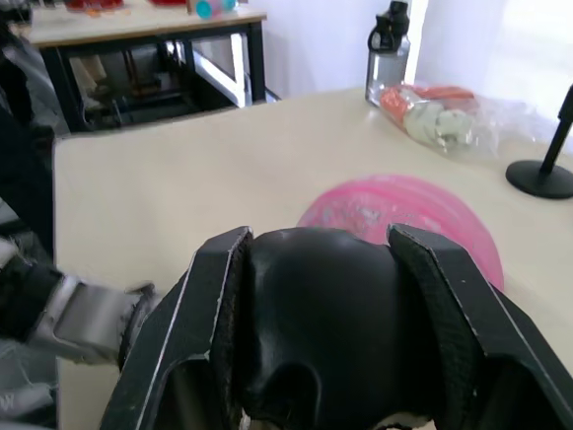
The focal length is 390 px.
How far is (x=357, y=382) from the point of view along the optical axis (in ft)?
0.21

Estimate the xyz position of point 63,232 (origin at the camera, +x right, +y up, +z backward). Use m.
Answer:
(-0.314, -0.024, -0.534)

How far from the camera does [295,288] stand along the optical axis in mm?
73

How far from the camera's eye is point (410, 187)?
11.78 inches

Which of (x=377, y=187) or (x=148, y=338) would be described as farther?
(x=377, y=187)

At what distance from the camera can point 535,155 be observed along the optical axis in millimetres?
672

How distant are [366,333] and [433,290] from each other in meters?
0.01

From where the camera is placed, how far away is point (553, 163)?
0.59 meters

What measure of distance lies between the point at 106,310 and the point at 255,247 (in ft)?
0.86

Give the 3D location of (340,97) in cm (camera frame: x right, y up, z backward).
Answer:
(13.1, 28.5, -92.1)

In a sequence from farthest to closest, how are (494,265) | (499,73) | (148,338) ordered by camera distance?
(499,73), (494,265), (148,338)

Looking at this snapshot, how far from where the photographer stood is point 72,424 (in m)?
0.32

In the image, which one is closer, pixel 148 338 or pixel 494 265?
pixel 148 338

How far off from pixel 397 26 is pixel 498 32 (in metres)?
0.21

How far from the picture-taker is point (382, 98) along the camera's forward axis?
783 mm

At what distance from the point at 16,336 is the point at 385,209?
28.6cm

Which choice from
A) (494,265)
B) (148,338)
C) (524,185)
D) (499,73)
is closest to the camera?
(148,338)

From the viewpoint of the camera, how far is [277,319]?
7.0 cm

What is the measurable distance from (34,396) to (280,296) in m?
1.22

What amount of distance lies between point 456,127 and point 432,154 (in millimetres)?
59

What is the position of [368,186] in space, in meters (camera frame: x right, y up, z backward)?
(0.066, 0.023, -0.306)

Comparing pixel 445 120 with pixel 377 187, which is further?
pixel 445 120

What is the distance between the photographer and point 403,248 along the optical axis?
86 millimetres
